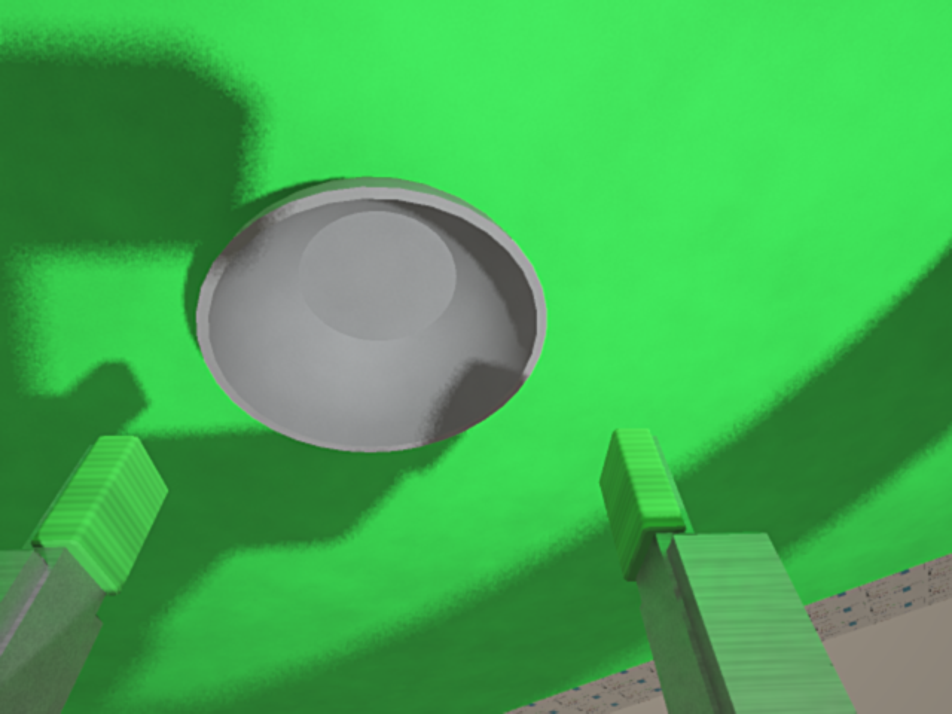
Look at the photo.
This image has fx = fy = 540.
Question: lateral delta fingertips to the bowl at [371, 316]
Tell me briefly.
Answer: Looks like 1.3 cm left.

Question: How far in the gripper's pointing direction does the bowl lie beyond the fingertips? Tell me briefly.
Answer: Something like 7.8 cm.

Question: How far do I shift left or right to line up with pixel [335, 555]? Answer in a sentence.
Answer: It comes to 5.7 cm left.

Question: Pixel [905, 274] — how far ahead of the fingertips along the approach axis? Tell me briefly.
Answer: Still 10.8 cm.

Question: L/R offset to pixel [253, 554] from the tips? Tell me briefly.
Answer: From here, 9.9 cm left.

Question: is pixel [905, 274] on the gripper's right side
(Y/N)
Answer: Y

